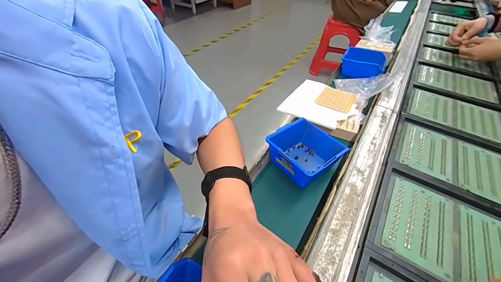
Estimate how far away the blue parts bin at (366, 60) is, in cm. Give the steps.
Opposite edges: (341, 62), (386, 62)
Physical size ≈ 15.3 cm
Size in pixels = 386 - 341 = 45 px
Focal length ≈ 230 px
Depth = focal length × physical size / size in pixels = 230 × 15.3 / 45 = 78.2 cm
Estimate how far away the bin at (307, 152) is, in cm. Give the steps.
Opposite edges: (282, 126), (327, 170)
Physical size ≈ 13.0 cm
Size in pixels = √((327 - 282)² + (170 - 126)²) = 63 px
Depth = focal length × physical size / size in pixels = 230 × 13.0 / 63 = 47.5 cm
